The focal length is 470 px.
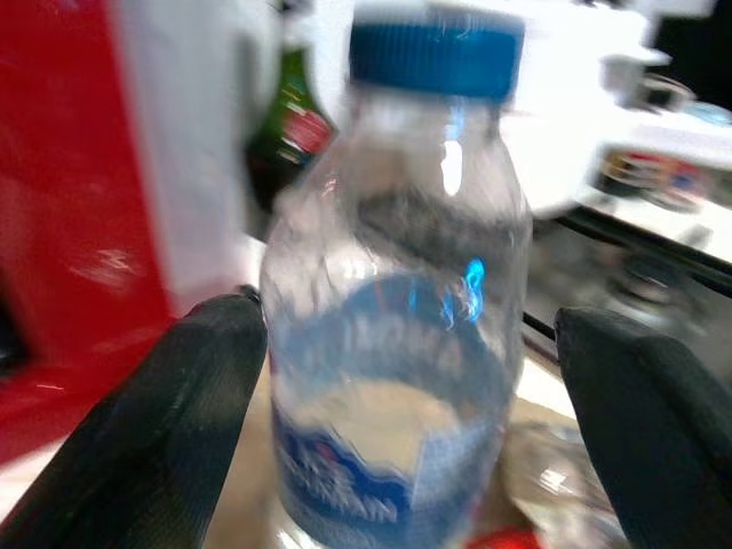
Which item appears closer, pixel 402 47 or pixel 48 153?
pixel 402 47

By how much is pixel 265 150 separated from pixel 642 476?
1.263ft

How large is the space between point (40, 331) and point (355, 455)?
0.179m

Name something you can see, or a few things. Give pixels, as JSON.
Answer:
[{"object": "bottle", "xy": [396, 332]}]

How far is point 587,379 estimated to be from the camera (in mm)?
88

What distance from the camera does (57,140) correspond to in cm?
17.4

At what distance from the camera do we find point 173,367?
6.7cm

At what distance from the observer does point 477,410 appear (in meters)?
0.102

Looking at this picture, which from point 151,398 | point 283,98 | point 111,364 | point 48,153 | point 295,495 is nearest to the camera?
point 151,398

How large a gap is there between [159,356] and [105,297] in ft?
0.564

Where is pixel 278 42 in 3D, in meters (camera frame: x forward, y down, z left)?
(0.373, -0.187, 0.072)

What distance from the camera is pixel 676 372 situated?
66 millimetres

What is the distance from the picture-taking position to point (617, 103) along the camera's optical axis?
39.3cm

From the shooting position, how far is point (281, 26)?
0.368 meters

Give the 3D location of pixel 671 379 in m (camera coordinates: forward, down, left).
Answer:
(0.066, 0.015, -0.043)

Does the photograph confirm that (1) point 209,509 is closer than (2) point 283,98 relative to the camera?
Yes

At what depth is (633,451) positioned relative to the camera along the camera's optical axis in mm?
73

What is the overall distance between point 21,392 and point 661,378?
0.855 ft
